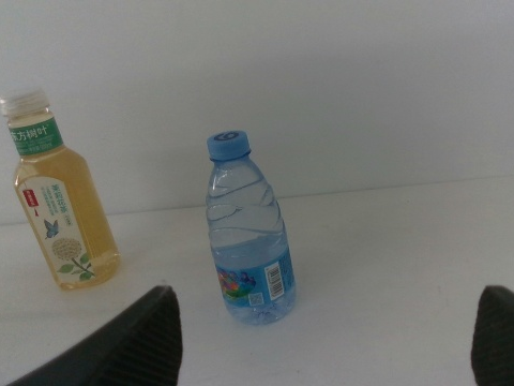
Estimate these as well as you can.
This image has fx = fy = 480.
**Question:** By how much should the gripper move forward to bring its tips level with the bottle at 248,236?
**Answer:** About 9.7 inches along the axis.

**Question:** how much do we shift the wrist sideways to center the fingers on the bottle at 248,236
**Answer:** Should be 2.0 inches to the left.

